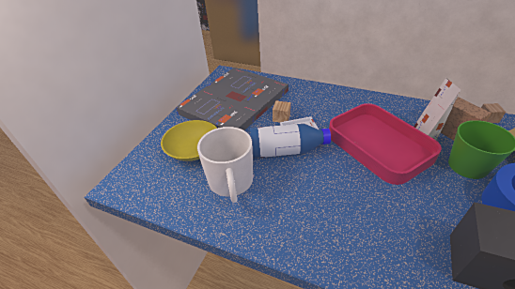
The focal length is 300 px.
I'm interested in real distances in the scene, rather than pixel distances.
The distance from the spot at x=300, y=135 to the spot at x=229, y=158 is 13.8 centimetres.
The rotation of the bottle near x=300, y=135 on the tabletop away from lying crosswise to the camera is 5 deg.
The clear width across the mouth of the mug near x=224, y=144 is 8.2 centimetres.
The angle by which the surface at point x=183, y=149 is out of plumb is 89 deg.
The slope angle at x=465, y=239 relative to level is 90 deg.
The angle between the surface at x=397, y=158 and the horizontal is 0 deg.
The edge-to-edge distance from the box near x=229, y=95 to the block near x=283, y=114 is 2.3 centimetres.
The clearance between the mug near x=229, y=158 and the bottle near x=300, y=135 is 1.1 centimetres.
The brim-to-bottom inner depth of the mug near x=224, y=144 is 7.9 centimetres.
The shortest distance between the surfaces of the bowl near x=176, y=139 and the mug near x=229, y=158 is 1.6 centimetres.
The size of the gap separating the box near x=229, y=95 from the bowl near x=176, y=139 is 1.5 centimetres.
